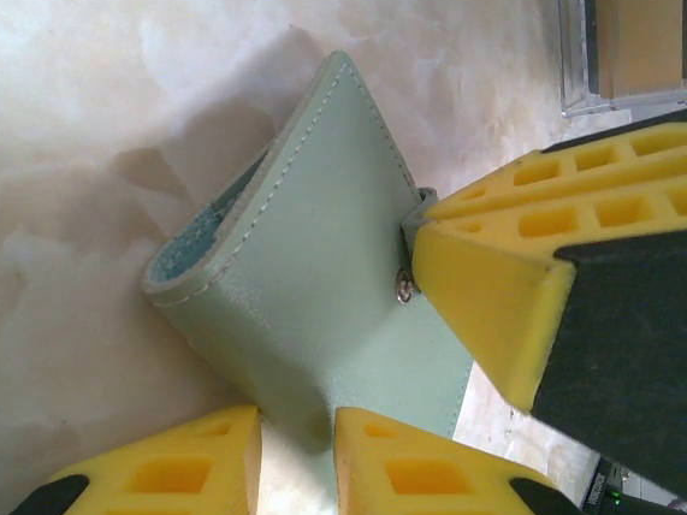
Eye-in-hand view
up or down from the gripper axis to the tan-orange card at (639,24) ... Up.
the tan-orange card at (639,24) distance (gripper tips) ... 30cm.
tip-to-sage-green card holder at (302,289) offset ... 0cm right, 3cm up and 1cm forward.
